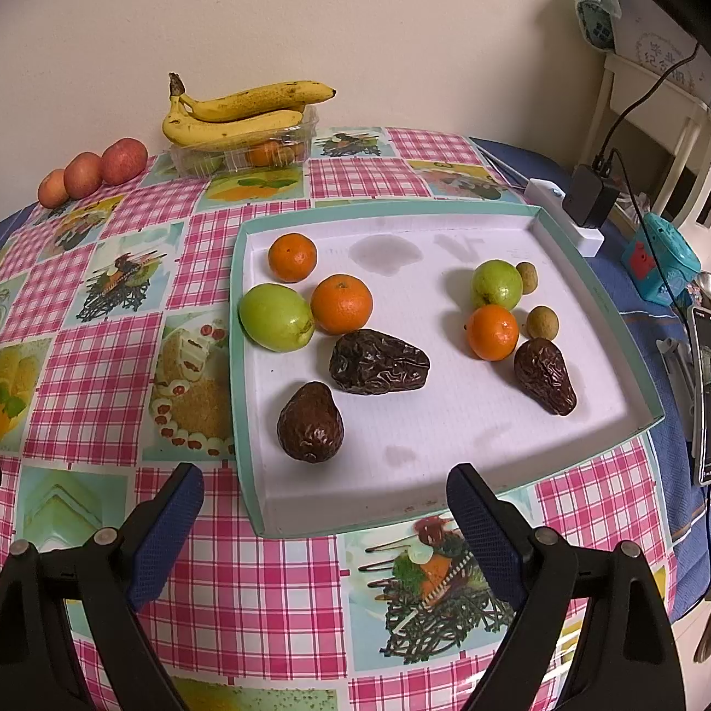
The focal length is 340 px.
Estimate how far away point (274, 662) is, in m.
0.128
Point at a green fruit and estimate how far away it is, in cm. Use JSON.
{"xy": [277, 319], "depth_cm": 19.4}
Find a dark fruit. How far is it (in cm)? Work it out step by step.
Pixel: (310, 433)
Edges: (295, 393), (323, 461)
Size in pixels = √((323 − 295)² + (461 − 393)²) = 74 px
True size ≈ 3.9 cm
Depth = focal length × true size ÷ size in pixels = 340 × 3.9 ÷ 74 = 17.9 cm
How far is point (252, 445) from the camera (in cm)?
18.3
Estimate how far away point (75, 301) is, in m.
0.266
